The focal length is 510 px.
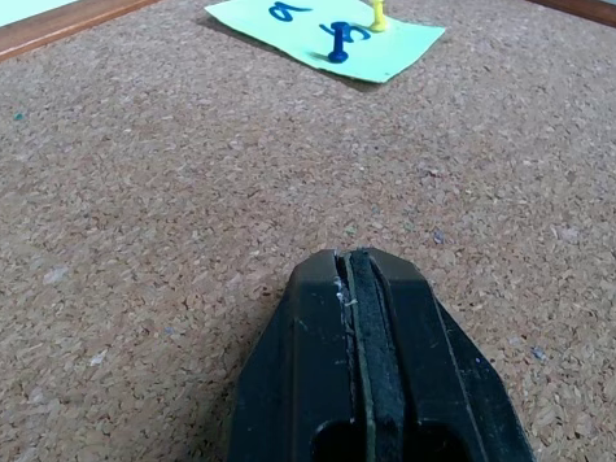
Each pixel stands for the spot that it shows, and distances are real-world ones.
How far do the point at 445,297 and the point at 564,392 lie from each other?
2.9 cm

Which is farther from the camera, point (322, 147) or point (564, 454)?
point (322, 147)

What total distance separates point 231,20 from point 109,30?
0.149ft

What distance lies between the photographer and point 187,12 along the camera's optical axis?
0.656 ft

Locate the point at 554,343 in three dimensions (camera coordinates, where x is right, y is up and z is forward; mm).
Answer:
(51, -23, 106)

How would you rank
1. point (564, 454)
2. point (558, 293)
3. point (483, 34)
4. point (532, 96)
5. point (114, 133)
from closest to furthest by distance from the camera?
point (564, 454), point (558, 293), point (114, 133), point (532, 96), point (483, 34)

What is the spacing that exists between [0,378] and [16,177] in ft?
0.191

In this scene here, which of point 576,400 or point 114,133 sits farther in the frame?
point 114,133

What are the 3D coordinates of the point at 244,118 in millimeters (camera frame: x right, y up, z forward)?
(-19, 34, 153)

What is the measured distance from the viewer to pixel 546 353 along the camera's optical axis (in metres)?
0.104

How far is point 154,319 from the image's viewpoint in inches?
4.06

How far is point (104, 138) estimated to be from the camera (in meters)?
0.143

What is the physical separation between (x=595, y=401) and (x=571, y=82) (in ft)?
0.410

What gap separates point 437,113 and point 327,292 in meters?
0.101

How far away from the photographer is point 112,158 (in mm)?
137

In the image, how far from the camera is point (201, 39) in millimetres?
185

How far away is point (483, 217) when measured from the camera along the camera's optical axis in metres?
0.130

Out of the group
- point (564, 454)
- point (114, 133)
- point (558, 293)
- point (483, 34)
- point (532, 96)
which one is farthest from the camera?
point (483, 34)

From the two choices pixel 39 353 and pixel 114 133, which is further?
pixel 114 133

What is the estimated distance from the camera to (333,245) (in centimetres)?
12.0

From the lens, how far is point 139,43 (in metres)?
0.180

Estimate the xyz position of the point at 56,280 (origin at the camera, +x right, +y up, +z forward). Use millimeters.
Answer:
(-54, -11, 108)

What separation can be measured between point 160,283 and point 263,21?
0.418 ft
